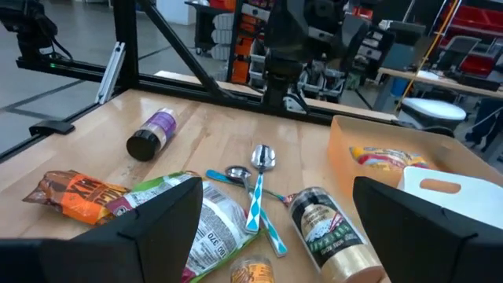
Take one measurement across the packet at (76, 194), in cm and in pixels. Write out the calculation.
Real size ≈ 5.3 cm
Edges: (69, 216), (83, 174)
Size in pixels = √((83 - 69)² + (216 - 174)²) = 44 px
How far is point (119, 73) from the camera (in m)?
0.576
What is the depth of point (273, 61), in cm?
56.3
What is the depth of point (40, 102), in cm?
217.8
